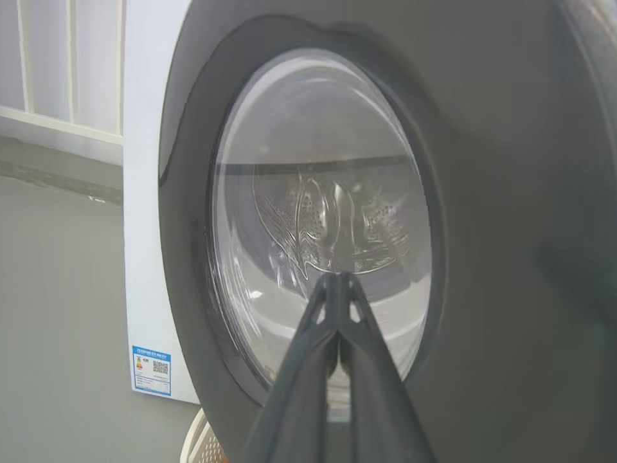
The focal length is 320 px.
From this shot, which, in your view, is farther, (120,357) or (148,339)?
(120,357)

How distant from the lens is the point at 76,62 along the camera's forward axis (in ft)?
3.520

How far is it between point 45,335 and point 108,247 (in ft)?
1.151

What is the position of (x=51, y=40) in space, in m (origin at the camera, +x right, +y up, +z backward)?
(-0.814, 0.606, -1.039)

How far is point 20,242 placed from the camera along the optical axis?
3.022ft

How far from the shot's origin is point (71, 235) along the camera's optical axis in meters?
1.003

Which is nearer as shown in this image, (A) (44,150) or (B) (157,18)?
(B) (157,18)

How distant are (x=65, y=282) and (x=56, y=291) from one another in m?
0.037

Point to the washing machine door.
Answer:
(515,225)

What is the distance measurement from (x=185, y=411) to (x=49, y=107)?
1.148 metres

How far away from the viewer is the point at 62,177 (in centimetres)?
119.4

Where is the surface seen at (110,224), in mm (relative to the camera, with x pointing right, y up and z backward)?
(-635, 23, -1094)

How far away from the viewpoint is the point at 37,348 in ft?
2.152

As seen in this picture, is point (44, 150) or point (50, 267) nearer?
point (50, 267)

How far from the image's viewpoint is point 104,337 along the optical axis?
0.711 metres

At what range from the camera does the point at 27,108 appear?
115.1 cm

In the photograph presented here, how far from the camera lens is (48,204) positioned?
3.655ft

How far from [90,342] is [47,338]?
7.9 cm
